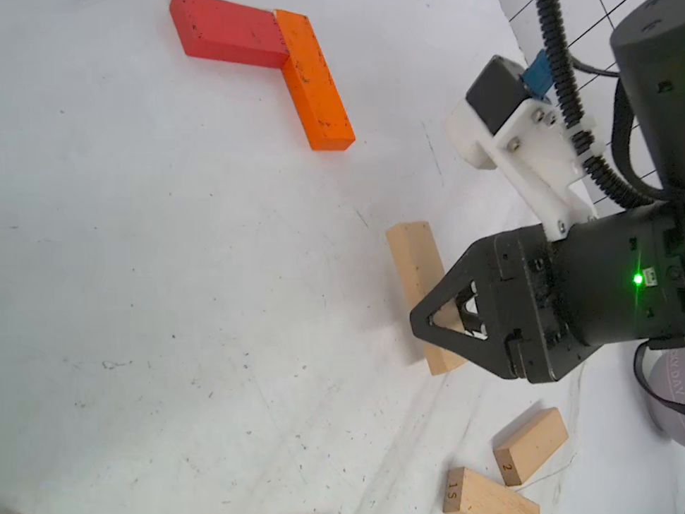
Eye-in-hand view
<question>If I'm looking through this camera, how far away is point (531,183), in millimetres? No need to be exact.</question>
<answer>227</answer>
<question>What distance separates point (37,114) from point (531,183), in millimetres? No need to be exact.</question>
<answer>224</answer>
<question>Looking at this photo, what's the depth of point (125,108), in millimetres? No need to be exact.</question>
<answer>258</answer>
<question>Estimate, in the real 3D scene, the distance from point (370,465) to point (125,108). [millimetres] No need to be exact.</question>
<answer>211</answer>
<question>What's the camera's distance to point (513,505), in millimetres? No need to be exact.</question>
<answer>286</answer>
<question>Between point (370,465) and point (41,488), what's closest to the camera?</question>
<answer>point (41,488)</answer>
